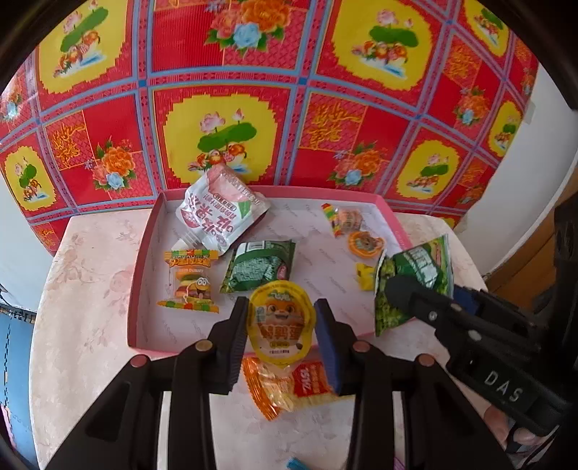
Between the point at (135, 358) and the point at (437, 87), what's closest to the camera? Tell me briefly.
Answer: The point at (135, 358), by the look of it.
i need the depth for the point at (341, 217)
Roughly is fine. Tell me briefly.
Answer: Maybe 254 mm.
How far from the camera would you say the point at (108, 361) is? Roughly is fine. Tell me briefly.
Answer: Close to 127 mm.
Work out how far the point at (182, 70) is from the camera's viewpoint. Roughly is fine. Tell me briefly.
Answer: The depth is 132 mm.
Guess how far the point at (297, 385) is from the lens. Roughly is fine. Tell me briefly.
Answer: It's roughly 134 mm from the lens.
In this image, is the point at (193, 261) over 400 mm away from the camera?
Answer: No.
